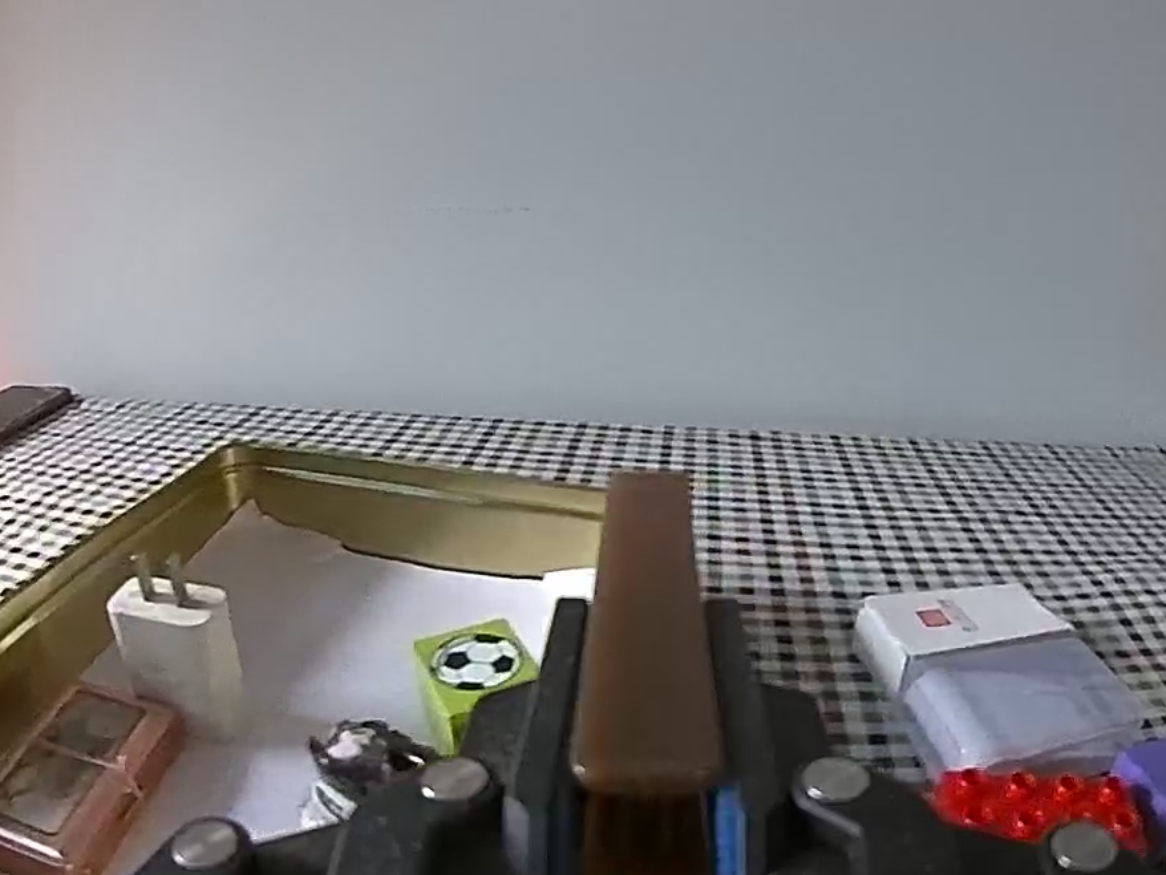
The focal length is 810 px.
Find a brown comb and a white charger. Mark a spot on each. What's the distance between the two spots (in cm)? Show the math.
Brown comb: pixel (650, 713), depth ≈ 8.9 cm
White charger: pixel (177, 647), depth ≈ 19.9 cm
Offset in the image plane ≈ 13.8 cm
Depth offset = 19.9 - 8.9 = 11.0 cm
Straight-line distance = √(offset in the image plane² + depth offset²) = √(13.8² + 11.0²) = 17.6 cm
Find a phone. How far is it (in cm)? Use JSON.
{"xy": [7, 413], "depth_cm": 44.0}
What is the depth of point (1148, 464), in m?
0.513
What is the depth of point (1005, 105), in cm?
47.8
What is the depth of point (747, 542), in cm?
38.3
